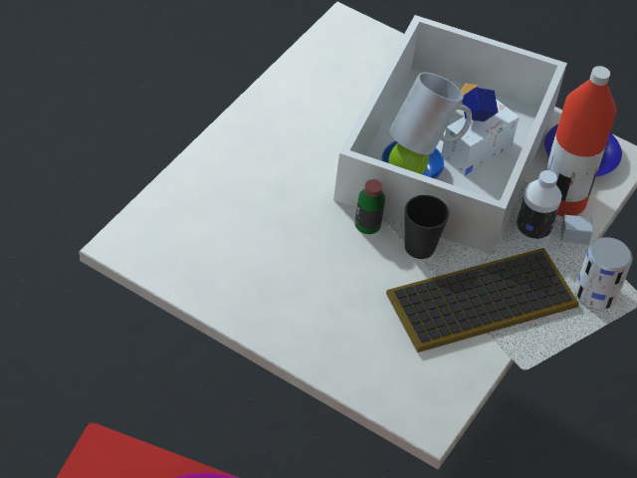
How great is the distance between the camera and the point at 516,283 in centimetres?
249.3

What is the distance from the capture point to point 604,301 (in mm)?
2470

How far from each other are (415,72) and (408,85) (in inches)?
1.59

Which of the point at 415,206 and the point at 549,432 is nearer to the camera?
the point at 415,206

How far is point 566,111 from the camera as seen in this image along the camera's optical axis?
2469 mm

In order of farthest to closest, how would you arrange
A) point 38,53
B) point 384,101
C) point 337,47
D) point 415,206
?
point 38,53 > point 337,47 > point 384,101 > point 415,206

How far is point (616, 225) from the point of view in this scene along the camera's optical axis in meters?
3.835

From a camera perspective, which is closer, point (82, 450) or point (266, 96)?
point (82, 450)

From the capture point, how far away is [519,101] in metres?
2.803

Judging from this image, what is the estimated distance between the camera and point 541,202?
8.207 ft

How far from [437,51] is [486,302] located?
0.572 m

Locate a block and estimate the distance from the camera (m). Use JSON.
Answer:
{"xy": [576, 229], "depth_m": 2.560}

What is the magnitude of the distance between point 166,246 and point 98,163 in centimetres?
137.8

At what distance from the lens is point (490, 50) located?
2742mm

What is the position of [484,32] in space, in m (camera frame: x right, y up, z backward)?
(0.486, 0.605, -4.293)

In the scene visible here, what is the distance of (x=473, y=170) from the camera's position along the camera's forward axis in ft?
8.785

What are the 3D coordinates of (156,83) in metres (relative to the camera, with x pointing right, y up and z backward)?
(-0.447, 0.430, -4.049)

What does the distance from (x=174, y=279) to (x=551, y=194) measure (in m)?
0.657
